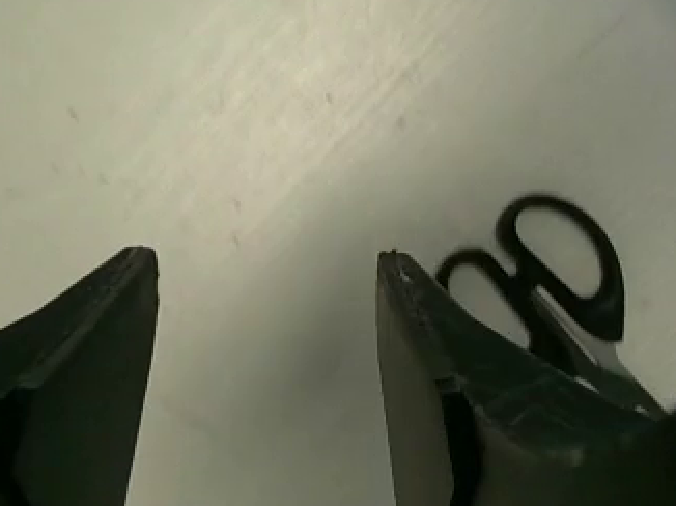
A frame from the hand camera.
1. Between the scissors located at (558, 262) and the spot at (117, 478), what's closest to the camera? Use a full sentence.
Looking at the scissors located at (558, 262) and the spot at (117, 478), what sits nearer the lens is the spot at (117, 478).
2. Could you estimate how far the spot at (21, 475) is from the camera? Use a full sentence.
By my estimate, the spot at (21, 475) is 8.1 cm from the camera.
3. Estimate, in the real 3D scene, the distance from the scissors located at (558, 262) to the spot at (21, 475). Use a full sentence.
Measured point to point, the scissors located at (558, 262) and the spot at (21, 475) are 24.3 cm apart.
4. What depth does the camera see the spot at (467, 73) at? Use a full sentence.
Looking through the camera, the spot at (467, 73) is about 29.0 cm away.
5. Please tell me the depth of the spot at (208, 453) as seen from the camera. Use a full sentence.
Looking through the camera, the spot at (208, 453) is about 30.6 cm away.
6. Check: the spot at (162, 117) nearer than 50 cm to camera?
yes
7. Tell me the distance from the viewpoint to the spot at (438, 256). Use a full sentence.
Along the camera's viewing axis, the spot at (438, 256) is 29.7 cm out.
